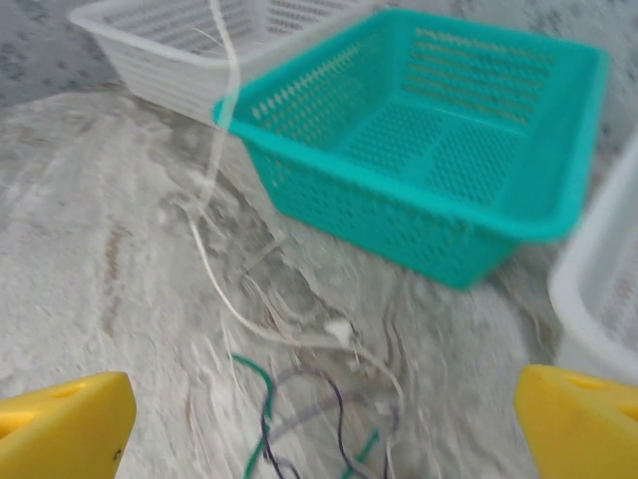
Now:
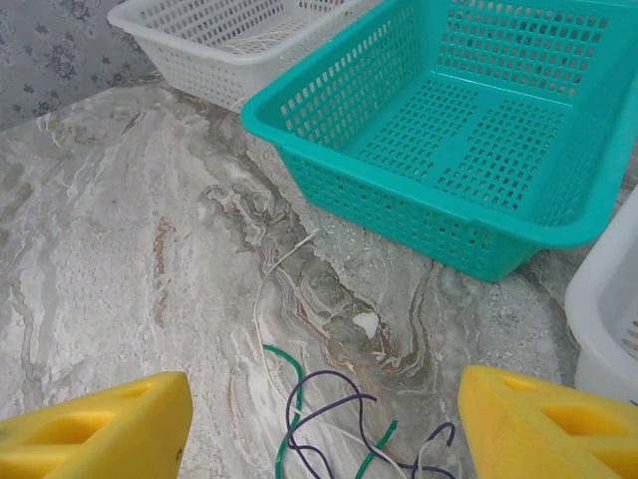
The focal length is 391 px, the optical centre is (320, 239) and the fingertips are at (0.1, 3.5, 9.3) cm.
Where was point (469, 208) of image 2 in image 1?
[448, 204]
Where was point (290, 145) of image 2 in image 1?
[265, 141]
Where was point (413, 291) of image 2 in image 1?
[385, 299]
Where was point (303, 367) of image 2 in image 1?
[272, 377]
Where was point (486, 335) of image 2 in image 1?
[461, 343]
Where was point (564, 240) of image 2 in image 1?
[543, 232]
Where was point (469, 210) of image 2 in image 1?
[448, 205]
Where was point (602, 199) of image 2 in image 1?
[572, 200]
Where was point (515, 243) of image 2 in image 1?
[491, 243]
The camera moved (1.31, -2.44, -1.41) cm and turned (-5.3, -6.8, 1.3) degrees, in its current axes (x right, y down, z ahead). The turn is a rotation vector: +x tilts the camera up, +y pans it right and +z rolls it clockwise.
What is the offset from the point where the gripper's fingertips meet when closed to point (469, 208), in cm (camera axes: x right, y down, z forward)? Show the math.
Match in image 1: (448, 204)
Lens distortion: small
Corrected for the turn = (448, 204) rotated by (5.3, 6.8, -1.3) degrees = (503, 161)
Disparity in y = 161 - 208 = -47 px
Pixels from centre = 161 - 239 = -78 px
Depth = (focal length * move down - pixels from centre * move ahead) / disparity = (391 * (-2.44) - (-78) * (-1.41)) / (-47) = (-954.04 - 109.98) / (-47) = -1064.02 / (-47) = 22.6 cm
Right of the camera = (x - centre x) * depth / focal length = (469 - 320) * 22.6 / 391 = 8.6 cm
Down from the camera = (y - centre y) * depth / focal length = (208 - 239) * 22.6 / 391 = -1.8 cm
Offset = (right, down, depth) - fingertips = (8.6, -1.8, 22.6) - (0.1, 3.5, 9.3) = (8.5, -5.3, 13.3) cm
Is that point where the fingertips would close? no
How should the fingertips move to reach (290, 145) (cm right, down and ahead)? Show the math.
Match in image 1: (265, 141)
Lens distortion: small
Corrected for the turn = (265, 141) rotated by (5.3, 6.8, -1.3) degrees = (308, 103)
Disparity in y = 103 - 145 = -42 px
Pixels from centre = 103 - 239 = -136 px
Depth = (focal length * move down - pixels from centre * move ahead) / disparity = (391 * (-2.44) - (-136) * (-1.41)) / (-42) = (-954.04 - 191.76) / (-42) = -1145.8 / (-42) = 27.3 cm
Right of the camera = (x - centre x) * depth / focal length = (290 - 320) * 27.3 / 391 = -2.1 cm
Down from the camera = (y - centre y) * depth / focal length = (145 - 239) * 27.3 / 391 = -6.6 cm
Offset = (right, down, depth) - fingertips = (-2.1, -6.6, 27.3) - (0.1, 3.5, 9.3) = (-2.2, -10.1, 18.0) cm
Is that point where the fingertips would close? no
